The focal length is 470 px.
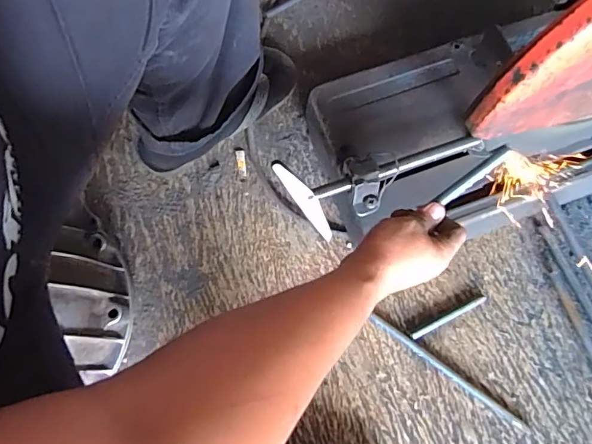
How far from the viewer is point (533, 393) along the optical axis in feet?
1.925

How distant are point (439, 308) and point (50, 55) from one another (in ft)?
1.686

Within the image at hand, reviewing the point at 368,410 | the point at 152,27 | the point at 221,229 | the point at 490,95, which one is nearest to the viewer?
the point at 490,95

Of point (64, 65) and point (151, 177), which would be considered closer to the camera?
point (64, 65)

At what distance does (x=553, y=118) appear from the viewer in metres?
0.351

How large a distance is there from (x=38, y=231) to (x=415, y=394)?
464 mm

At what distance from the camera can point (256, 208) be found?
2.207 feet

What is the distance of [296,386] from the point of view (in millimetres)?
279

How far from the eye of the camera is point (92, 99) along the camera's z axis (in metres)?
0.376

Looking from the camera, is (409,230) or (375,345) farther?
(375,345)

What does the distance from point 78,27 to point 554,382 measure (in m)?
0.639

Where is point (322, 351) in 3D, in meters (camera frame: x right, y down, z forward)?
(0.017, 0.085, 0.308)

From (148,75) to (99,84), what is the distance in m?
0.112

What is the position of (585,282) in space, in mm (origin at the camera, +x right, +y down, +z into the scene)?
(382, 80, 612)

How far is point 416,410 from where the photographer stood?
589 millimetres

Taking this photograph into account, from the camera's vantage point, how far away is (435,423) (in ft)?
1.914

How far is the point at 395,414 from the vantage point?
589mm

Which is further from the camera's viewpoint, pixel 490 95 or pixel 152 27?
pixel 152 27

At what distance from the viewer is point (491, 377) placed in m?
0.593

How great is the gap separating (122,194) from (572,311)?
63.6 cm

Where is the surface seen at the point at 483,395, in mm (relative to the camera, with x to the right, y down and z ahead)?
(234, 216, 582)

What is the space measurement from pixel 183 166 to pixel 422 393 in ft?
1.475

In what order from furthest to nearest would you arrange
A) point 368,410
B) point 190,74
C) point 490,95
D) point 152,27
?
point 368,410 → point 190,74 → point 152,27 → point 490,95
